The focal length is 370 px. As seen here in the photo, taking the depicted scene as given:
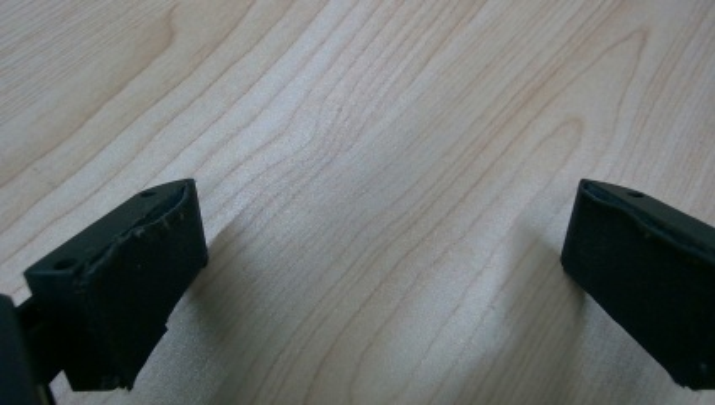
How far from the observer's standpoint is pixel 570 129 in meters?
0.112

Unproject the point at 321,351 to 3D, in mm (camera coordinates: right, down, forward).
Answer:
(-9, 36, 87)

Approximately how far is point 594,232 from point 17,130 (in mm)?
158

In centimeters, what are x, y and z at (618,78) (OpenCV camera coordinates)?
(8.6, -4.1, 11.9)

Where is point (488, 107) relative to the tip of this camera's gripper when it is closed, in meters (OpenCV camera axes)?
(0.031, -0.032, 0.003)

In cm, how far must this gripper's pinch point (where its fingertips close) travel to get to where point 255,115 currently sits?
5.0

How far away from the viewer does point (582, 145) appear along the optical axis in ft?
0.360

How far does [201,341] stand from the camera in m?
0.088

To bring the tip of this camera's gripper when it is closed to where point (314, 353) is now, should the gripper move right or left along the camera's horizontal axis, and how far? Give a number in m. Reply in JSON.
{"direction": "left", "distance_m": 0.020}

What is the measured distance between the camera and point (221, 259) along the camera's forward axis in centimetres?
9.5

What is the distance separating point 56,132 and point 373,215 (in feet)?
0.323

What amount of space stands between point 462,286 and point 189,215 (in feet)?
0.221

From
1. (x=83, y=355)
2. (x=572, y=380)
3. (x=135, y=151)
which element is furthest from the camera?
(x=135, y=151)

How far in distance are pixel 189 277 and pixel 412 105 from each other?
7.9 centimetres

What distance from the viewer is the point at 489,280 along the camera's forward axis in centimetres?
9.4

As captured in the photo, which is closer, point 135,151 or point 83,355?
point 83,355

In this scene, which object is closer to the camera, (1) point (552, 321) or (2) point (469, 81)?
(1) point (552, 321)

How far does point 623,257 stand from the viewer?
0.070 metres

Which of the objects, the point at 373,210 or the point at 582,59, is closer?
the point at 373,210

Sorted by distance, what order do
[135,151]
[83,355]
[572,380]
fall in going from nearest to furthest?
[83,355]
[572,380]
[135,151]

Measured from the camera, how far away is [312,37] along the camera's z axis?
124mm

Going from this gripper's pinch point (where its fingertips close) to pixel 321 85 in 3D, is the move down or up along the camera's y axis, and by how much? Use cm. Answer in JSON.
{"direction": "up", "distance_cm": 3.9}

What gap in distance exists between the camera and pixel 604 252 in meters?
0.074

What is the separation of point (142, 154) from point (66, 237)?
0.029m

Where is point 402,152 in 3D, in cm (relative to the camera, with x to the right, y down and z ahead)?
(1.3, -1.5, 10.8)

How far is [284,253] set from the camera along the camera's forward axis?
0.096 m
